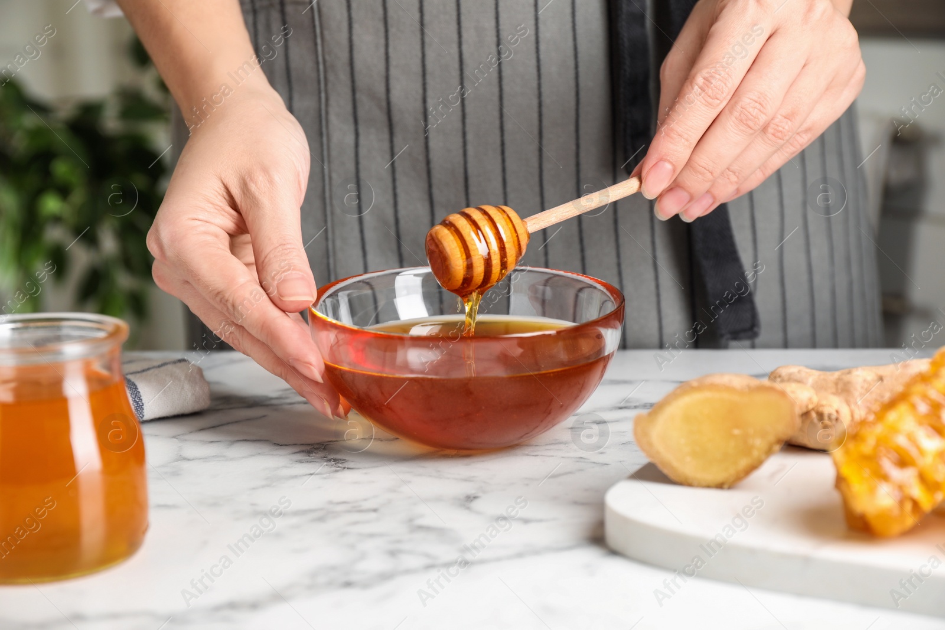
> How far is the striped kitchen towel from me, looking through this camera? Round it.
About 63 cm
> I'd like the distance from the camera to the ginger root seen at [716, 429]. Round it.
About 50 cm
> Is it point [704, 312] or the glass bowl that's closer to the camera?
The glass bowl
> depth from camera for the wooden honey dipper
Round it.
About 58 cm
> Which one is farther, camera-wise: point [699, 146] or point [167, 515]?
Point [699, 146]
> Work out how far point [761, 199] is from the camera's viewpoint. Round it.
About 80 cm
